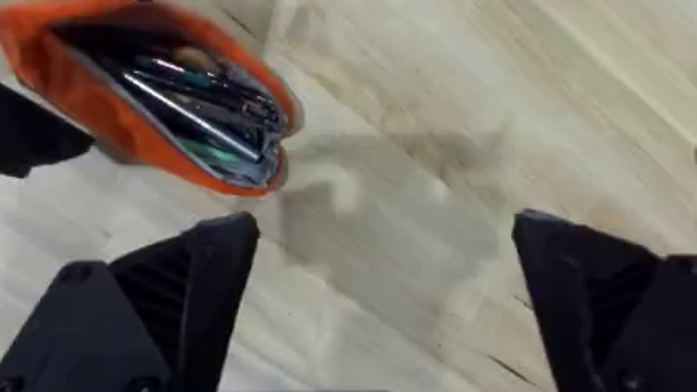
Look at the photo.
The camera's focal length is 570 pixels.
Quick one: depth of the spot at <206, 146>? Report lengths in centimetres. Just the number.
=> 46.2
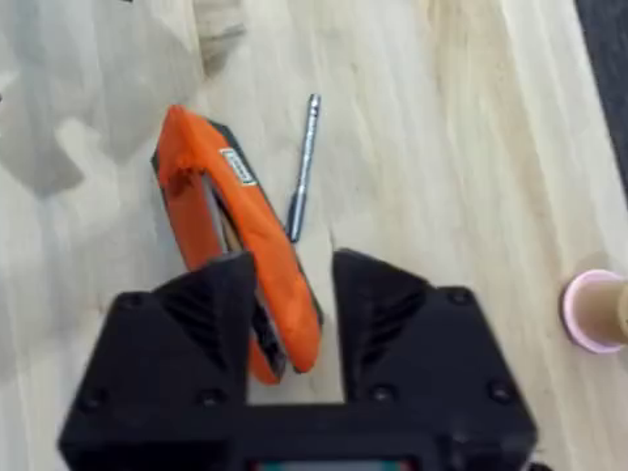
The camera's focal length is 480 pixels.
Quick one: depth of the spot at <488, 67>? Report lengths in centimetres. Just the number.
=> 49.9
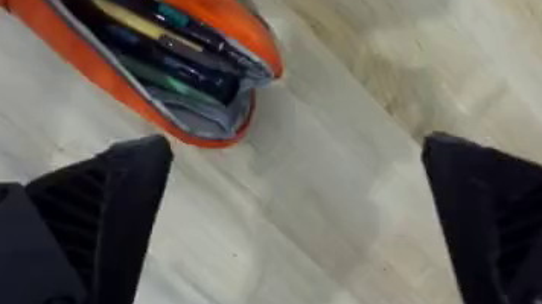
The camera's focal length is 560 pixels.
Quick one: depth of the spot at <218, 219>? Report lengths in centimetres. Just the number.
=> 48.0
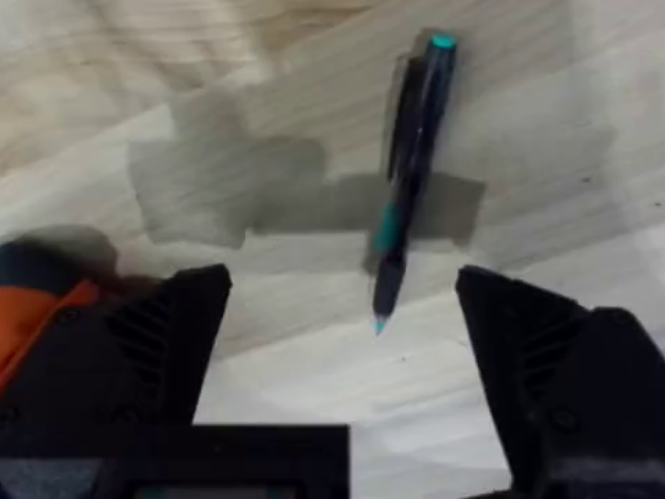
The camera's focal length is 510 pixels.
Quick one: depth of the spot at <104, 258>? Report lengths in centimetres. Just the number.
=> 22.4
